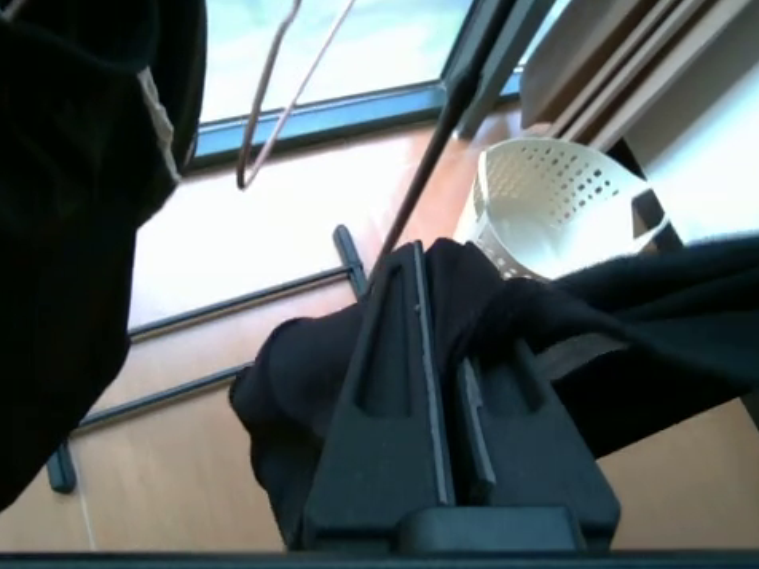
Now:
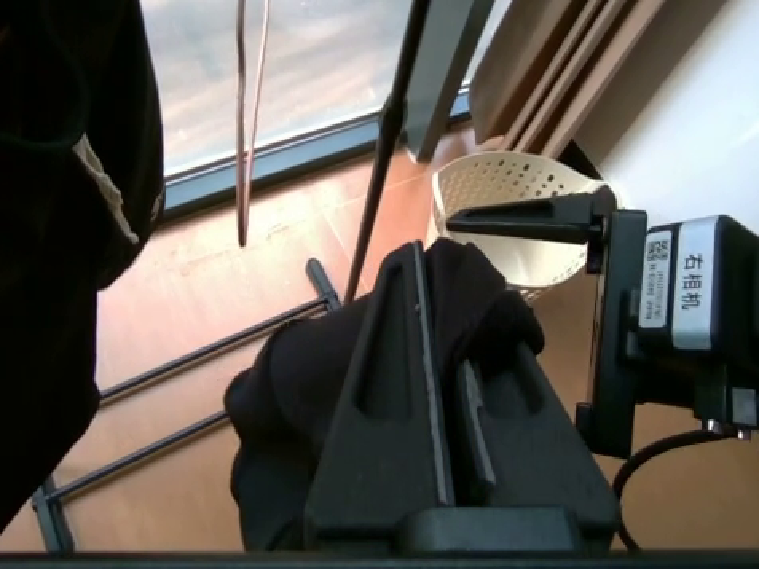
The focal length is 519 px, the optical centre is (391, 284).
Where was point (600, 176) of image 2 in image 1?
[645, 177]
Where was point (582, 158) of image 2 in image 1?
[630, 157]
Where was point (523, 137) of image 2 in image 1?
[573, 127]
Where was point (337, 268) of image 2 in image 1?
[365, 237]
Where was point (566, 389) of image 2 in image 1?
hidden
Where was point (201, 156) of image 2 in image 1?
[239, 107]
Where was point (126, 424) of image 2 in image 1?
[139, 368]
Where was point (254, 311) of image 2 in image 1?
[278, 271]
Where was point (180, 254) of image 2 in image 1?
[211, 202]
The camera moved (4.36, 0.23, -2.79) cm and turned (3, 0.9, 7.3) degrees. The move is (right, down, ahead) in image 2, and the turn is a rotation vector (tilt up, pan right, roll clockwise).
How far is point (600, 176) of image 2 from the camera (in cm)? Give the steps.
Same point in image 1: (645, 177)
Lens distortion: small
Without the rotation = (645, 177) rotated by (-3, -0.9, -7.3) degrees = (619, 175)
Parallax in x = 619 − 600 = 19 px
Pixels from centre = 619 − 391 = 228 px
Depth = (focal length × move right − pixels from centre × move ahead) / parallax = (519 × 4.36 − 228 × (-2.79)) / 19 = (2262.84 − (-636.12)) / 19 = 2898.96 / 19 = 152.6 cm
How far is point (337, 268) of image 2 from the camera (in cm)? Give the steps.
Same point in image 1: (365, 237)
Lens distortion: small
Without the rotation = (365, 237) rotated by (-3, -0.9, -7.3) degrees = (353, 268)
Parallax in x = 353 − 337 = 16 px
Pixels from centre = 353 − 391 = -38 px
Depth = (focal length × move right − pixels from centre × move ahead) / parallax = (519 × 4.36 − (-38) × (-2.79)) / 16 = (2262.84 − 106.02) / 16 = 2156.82 / 16 = 134.8 cm
